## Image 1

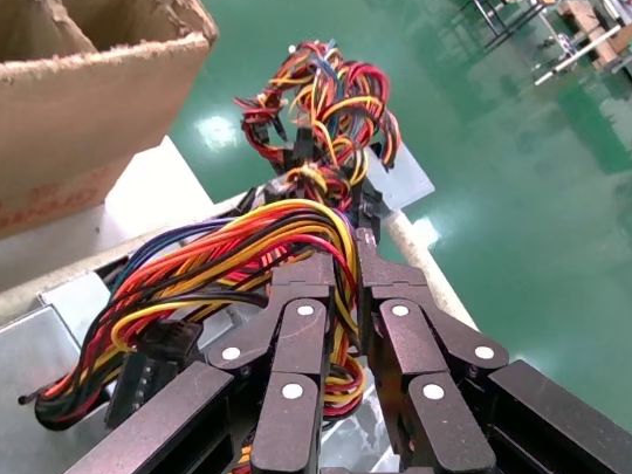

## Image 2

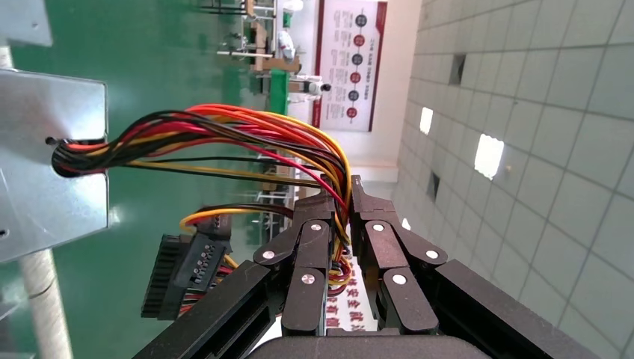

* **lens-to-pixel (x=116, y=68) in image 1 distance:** 0.33 m
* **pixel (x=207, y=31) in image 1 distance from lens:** 0.40 m
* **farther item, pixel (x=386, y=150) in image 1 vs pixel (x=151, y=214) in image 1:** Pixel (x=151, y=214) in image 1
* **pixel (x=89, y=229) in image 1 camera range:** 0.52 m
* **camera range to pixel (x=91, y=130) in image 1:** 0.38 m
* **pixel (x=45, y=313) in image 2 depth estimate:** 0.35 m
